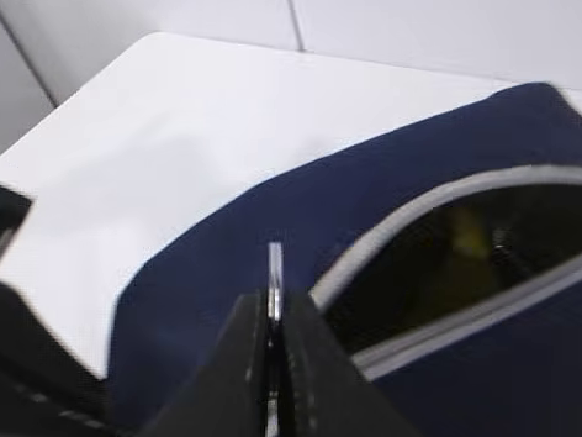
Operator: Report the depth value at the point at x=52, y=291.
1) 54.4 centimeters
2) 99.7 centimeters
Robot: 1)
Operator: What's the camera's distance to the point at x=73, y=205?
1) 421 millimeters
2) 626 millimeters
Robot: 2)
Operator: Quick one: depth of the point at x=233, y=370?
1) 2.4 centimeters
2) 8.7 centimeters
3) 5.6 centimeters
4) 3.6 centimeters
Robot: 2)
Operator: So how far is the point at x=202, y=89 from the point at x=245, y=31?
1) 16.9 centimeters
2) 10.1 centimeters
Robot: 2)
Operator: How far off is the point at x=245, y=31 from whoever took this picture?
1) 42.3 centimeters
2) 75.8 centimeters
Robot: 2)
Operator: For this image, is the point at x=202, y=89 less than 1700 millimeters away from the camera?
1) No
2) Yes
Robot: 2)
